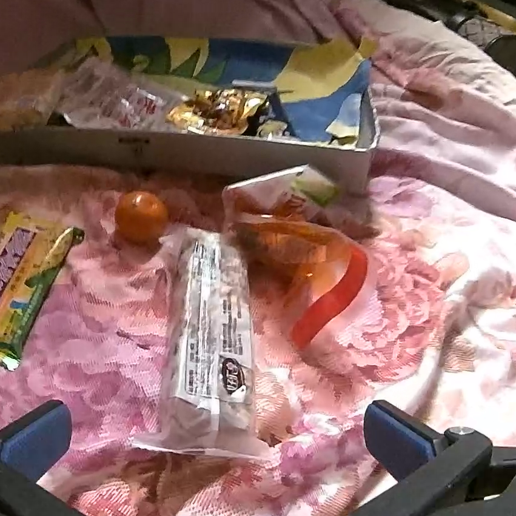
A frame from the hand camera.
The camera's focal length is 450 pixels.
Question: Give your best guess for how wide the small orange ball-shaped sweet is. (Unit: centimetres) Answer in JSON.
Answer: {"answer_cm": 3.4}

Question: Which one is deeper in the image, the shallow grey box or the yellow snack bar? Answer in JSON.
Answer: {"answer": "shallow grey box"}

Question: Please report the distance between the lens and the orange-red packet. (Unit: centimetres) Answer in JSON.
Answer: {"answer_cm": 24.6}

